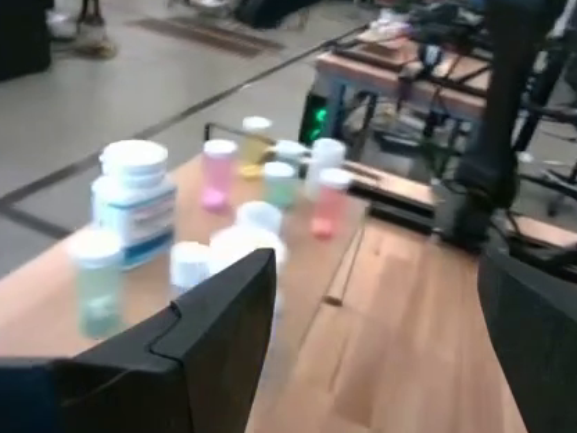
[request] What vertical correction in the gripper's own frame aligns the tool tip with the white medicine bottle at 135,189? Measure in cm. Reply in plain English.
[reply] The gripper's vertical error to the white medicine bottle at 135,189, expressed in its own frame, is 4.5 cm down.
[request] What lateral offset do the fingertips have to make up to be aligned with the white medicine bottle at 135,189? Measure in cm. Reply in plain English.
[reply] I need to move sideways to line up with the white medicine bottle at 135,189, and the move is 15.4 cm left.
